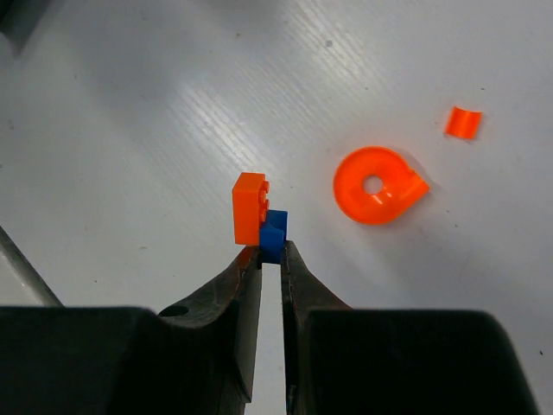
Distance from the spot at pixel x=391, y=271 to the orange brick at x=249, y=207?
14.0 cm.

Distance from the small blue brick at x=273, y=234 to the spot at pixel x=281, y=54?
14.7 cm.

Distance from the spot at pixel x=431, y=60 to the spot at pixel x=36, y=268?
36.9 cm.

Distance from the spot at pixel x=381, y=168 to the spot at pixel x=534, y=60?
10.2 cm.

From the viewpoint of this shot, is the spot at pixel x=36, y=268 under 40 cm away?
Yes.

